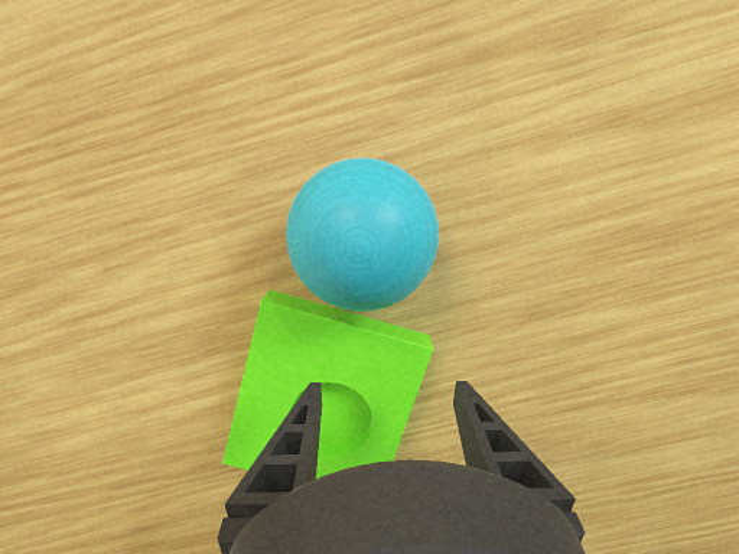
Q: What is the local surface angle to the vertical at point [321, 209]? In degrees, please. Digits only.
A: 53
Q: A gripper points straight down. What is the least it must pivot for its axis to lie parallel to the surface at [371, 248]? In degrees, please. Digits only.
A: 81
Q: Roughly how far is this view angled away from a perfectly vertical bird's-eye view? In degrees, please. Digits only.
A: 14
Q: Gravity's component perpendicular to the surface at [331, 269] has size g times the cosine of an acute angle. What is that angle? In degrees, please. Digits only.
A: 24
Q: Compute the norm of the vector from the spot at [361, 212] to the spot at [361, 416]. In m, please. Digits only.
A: 0.113
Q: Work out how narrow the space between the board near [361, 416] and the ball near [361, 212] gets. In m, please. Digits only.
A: 0.014
